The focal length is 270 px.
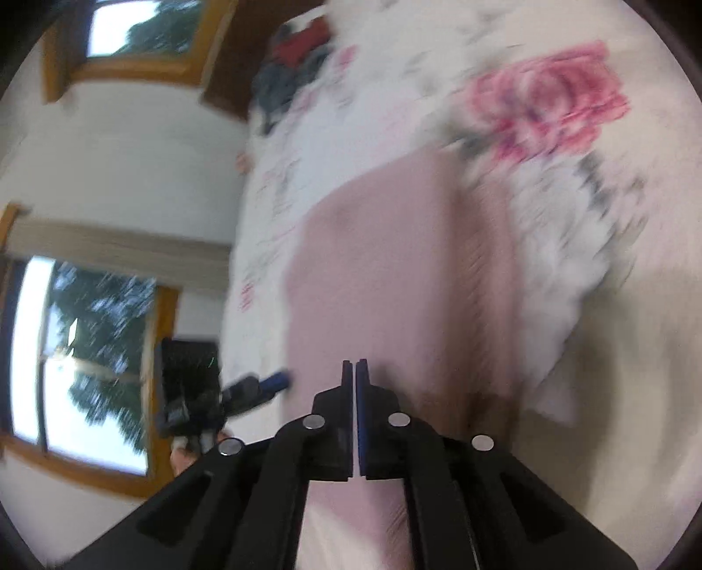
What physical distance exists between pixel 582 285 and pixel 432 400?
0.092 metres

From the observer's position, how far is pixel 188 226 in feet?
4.849

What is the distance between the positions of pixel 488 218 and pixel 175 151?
2228 millimetres

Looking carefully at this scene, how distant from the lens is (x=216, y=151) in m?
1.676

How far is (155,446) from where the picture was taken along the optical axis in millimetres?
1100

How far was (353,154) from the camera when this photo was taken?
0.364 metres

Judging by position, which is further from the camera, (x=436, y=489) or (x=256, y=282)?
(x=256, y=282)

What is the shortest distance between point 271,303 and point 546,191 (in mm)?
574

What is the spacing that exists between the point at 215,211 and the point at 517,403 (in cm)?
194.6

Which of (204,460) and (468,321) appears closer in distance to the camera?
(204,460)

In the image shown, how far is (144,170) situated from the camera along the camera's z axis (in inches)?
52.20

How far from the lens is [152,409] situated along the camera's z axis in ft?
3.787

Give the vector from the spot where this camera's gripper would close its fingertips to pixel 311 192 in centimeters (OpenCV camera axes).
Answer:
(-8.2, -24.8, 37.5)

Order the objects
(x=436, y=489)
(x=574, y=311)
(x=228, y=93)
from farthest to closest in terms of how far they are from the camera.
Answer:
(x=228, y=93)
(x=574, y=311)
(x=436, y=489)

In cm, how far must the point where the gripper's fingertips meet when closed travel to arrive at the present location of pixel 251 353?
63.9

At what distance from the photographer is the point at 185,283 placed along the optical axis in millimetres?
1379

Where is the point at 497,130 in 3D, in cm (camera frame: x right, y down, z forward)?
(10.2, -11.8, 14.1)

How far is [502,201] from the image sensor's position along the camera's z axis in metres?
0.132

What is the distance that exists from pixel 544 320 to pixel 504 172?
0.316 ft

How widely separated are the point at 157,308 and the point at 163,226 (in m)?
0.529

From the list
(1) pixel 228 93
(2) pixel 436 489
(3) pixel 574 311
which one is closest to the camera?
(2) pixel 436 489

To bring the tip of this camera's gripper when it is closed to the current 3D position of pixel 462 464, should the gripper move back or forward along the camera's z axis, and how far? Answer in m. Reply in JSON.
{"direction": "back", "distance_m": 0.073}

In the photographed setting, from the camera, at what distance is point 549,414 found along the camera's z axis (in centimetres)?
9.8

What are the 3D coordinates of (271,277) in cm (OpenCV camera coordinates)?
(-19.7, -5.1, 63.6)

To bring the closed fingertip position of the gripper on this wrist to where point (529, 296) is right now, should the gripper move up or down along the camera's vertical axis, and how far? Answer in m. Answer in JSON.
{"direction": "up", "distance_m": 0.038}

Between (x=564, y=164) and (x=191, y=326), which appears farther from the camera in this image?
(x=191, y=326)

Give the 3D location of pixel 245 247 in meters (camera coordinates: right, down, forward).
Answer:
(-0.433, -0.206, 1.016)
